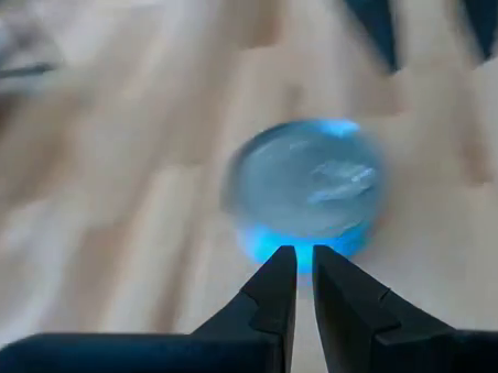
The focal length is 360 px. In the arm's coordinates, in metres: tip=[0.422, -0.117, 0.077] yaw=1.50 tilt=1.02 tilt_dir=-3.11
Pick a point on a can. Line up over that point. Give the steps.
Can: at (305, 192)
Going straight down, the gripper lands at: (324, 343)
Error right in the image: about -0.003 m
Error up in the image: about 0.068 m
Image right, in the arm's axes = (cos(yaw), sin(yaw)) = (cos(1.50), sin(1.50)) = (0.071, 0.997)
Image up, in the arm's axes = (-sin(yaw), cos(yaw)) = (-0.997, 0.071)
Move = error right * image right + error up * image up = -0.003 * (0.071, 0.997) + 0.068 * (-0.997, 0.071) = (-0.068, 0.002) m
Target = tip + move = (0.422, -0.117) + (-0.068, 0.002) = (0.354, -0.115) m
Distance to move = sqrt((-0.068)^2 + 0.002^2) = 0.068 m
Lined up already (within 0.02 m)? 0.068 >= 0.02, so no
